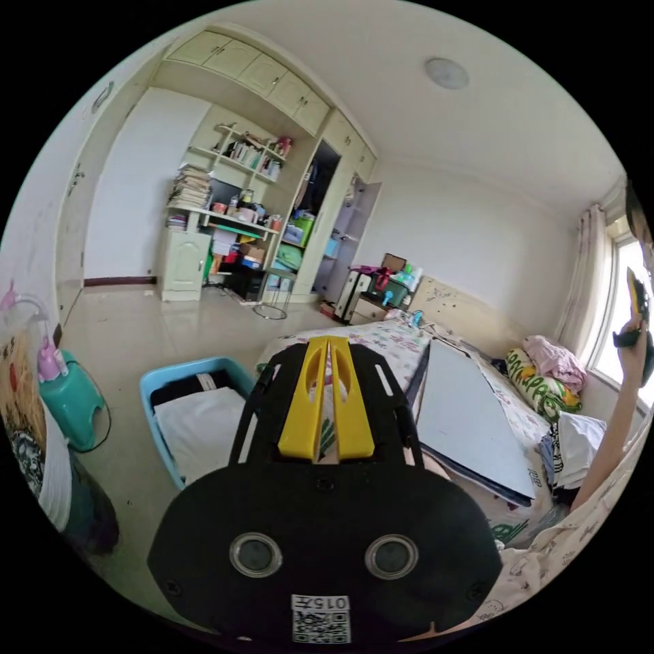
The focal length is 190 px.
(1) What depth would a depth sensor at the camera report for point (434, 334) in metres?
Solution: Approximately 2.85 m
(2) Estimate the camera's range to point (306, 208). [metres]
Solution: Approximately 3.10 m
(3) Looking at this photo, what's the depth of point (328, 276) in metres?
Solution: Approximately 4.75 m
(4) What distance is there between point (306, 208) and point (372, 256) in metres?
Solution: Approximately 1.77 m
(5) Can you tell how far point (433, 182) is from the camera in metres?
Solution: Approximately 2.99 m
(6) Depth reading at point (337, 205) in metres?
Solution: Approximately 3.48 m
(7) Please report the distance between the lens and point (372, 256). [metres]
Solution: Approximately 4.05 m
